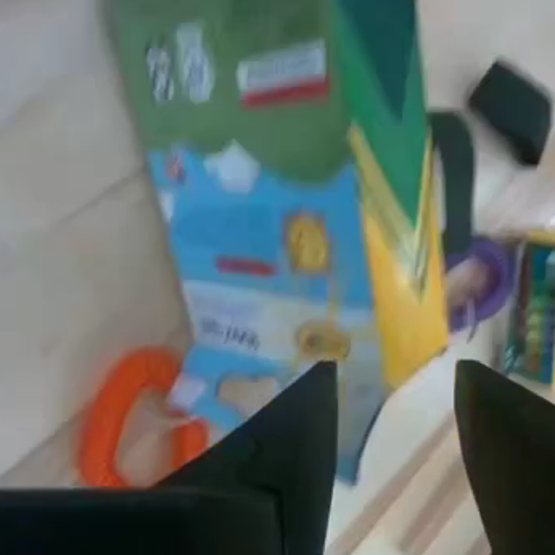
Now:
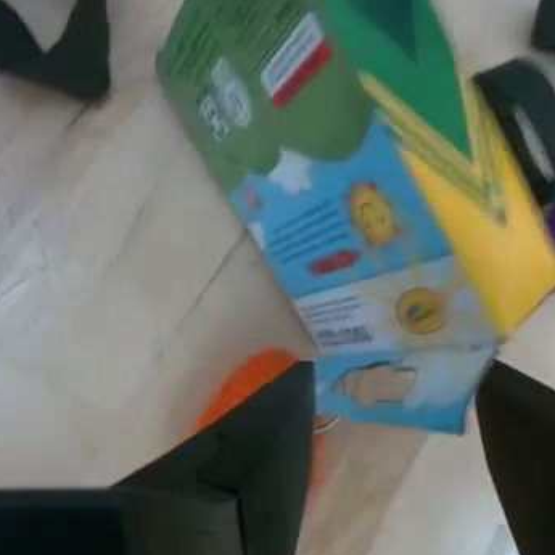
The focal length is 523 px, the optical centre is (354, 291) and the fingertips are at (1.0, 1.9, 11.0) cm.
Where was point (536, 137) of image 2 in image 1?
[442, 187]
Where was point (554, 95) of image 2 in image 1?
[471, 159]
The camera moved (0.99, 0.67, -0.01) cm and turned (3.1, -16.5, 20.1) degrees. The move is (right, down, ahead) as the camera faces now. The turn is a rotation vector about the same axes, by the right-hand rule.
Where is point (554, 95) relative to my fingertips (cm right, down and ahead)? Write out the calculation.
In image 1: (471, 159)
Lens distortion: small
Corrected for the turn = (471, 159) rotated by (-3.1, 16.5, -20.1) degrees = (583, 114)
Disparity in x = 583 - 554 = 29 px
Pixels from centre = 583 - 354 = 229 px
Depth = (focal length * move right - pixels from centre * move ahead) / disparity = (523 * 0.99 - 229 * (-0.01)) / 29 = (517.77 - (-2.29)) / 29 = 520.06 / 29 = 17.9 cm
Right of the camera = (x - centre x) * depth / focal length = (554 - 354) * 17.9 / 523 = 6.8 cm
Down from the camera = (y - centre y) * depth / focal length = (95 - 291) * 17.9 / 523 = -6.7 cm
From the fingertips = (right, down, depth) - fingertips = (6.8, -6.7, 17.9) - (1.0, 1.9, 11.0) = (5.8, -8.6, 6.9) cm
Between the fingers? no
